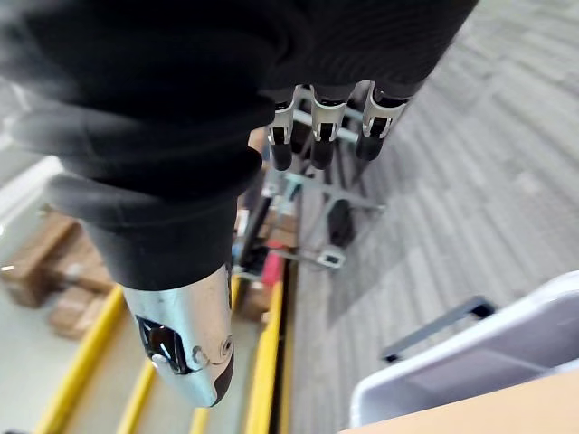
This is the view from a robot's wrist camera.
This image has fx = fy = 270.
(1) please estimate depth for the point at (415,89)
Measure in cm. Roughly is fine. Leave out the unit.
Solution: 11
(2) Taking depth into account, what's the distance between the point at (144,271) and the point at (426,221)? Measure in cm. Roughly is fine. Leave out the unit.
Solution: 122
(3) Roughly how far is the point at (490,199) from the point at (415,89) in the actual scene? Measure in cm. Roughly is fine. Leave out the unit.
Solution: 99
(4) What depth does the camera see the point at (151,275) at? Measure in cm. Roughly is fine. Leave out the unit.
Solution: 8
